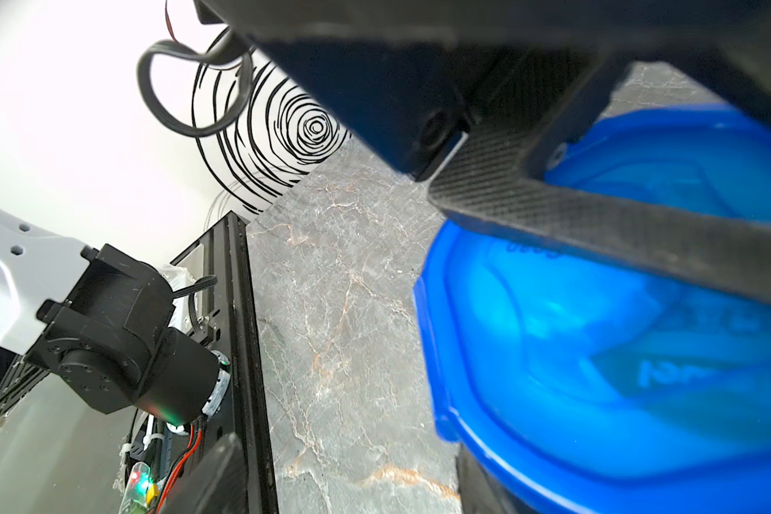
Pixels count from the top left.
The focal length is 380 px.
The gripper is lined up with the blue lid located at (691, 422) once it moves 5.3 cm right and 3.7 cm up.
